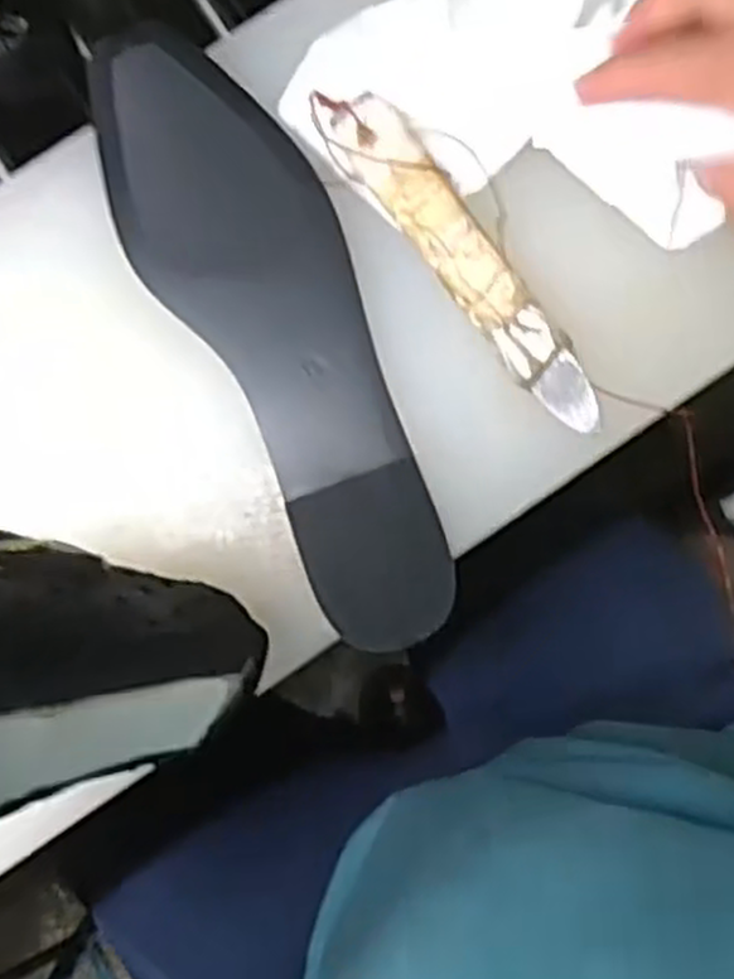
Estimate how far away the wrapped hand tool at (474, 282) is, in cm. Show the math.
Edge pixels: (320, 93), (600, 427)
Real span parallel to the image plane ≈ 17.9 cm
Apparent span = √((600 − 320)² + (427 − 93)²) = 436 px
Focal length ≈ 980 px
Distance from the camera = focal length × real span / apparent span = 980 × 17.9 / 436 = 40.2 cm
